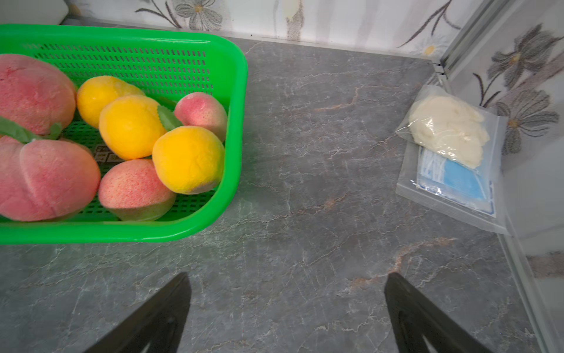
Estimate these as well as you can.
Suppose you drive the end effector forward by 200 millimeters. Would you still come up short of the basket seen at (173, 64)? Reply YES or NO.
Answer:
YES
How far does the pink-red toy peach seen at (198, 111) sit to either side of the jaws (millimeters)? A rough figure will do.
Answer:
115 left
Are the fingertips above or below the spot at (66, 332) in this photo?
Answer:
above
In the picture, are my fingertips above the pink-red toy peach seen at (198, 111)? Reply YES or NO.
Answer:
NO
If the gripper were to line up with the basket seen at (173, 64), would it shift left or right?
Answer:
left
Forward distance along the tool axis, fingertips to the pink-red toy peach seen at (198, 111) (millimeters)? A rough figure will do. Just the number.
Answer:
201
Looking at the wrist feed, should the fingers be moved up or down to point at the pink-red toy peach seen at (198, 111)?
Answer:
up
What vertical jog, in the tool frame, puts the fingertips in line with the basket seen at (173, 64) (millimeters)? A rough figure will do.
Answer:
91 up
